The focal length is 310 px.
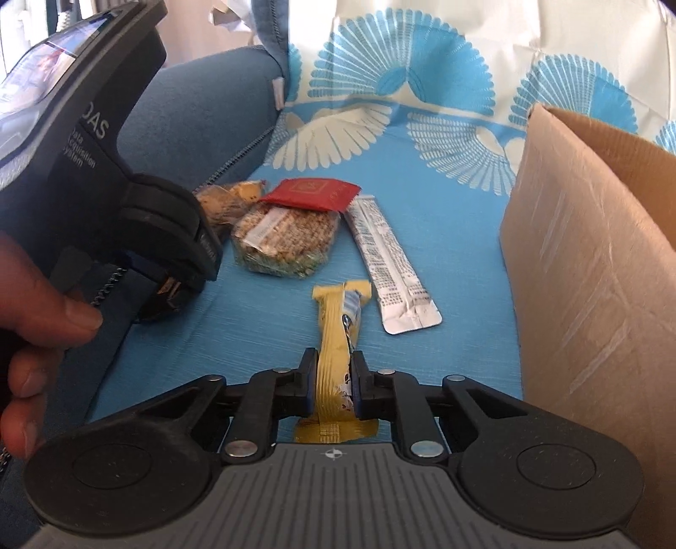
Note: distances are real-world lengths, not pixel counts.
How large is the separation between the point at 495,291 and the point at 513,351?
0.180ft

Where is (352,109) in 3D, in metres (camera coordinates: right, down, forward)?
(0.025, -0.237, 0.384)

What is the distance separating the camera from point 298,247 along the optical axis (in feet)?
0.753

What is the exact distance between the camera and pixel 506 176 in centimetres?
33.6

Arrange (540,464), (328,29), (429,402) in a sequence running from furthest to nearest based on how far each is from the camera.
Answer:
1. (328,29)
2. (429,402)
3. (540,464)

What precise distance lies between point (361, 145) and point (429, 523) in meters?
0.396

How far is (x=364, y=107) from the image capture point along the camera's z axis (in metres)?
0.382

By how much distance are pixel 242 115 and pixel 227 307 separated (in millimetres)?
255

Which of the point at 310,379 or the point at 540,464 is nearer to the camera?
the point at 540,464

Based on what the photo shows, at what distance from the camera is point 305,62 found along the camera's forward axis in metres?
0.385

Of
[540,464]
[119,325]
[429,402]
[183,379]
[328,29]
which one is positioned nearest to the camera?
[540,464]

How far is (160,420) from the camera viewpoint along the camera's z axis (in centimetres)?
6.1

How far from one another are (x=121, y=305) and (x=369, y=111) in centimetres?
37.4

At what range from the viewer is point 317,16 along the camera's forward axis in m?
0.345

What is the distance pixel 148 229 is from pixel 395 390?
10.0 cm

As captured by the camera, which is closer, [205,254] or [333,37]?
[205,254]

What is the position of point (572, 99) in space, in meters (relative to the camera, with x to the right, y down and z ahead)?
(0.361, -0.279, 0.314)

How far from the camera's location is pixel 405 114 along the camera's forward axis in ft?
1.253

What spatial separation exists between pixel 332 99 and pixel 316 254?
0.921 feet

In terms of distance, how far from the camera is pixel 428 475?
0.048 metres

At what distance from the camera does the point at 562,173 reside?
0.134m

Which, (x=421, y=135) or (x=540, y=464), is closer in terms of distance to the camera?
(x=540, y=464)

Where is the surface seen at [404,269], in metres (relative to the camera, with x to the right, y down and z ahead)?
(0.052, -0.010, 0.231)
